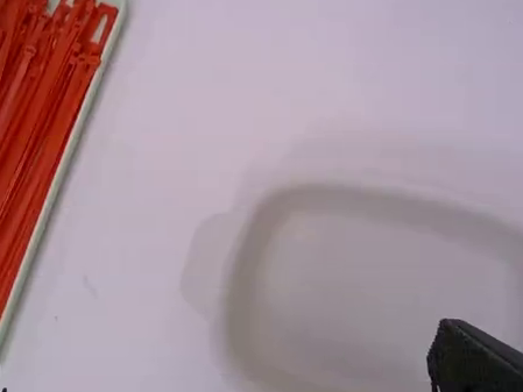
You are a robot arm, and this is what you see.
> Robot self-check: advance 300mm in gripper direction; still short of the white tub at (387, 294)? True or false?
False
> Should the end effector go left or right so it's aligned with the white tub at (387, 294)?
Right
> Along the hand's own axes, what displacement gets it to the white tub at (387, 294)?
Right by 110mm, down by 119mm and forward by 160mm
